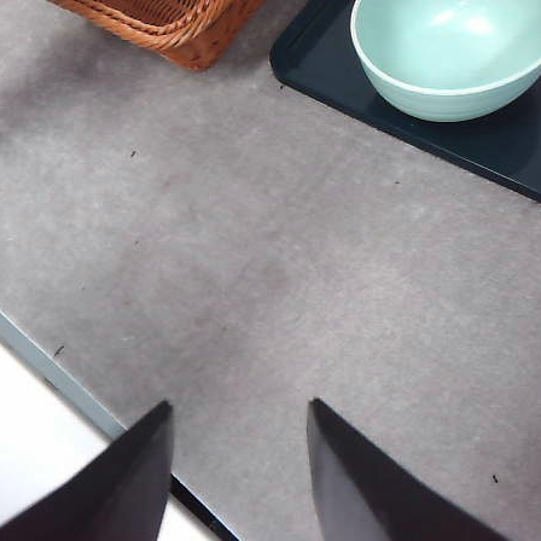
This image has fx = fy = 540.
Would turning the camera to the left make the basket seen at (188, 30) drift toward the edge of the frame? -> no
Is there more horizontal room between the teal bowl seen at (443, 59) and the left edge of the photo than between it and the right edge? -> yes
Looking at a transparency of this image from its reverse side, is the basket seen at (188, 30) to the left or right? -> right
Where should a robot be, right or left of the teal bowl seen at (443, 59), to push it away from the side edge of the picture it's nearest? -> right
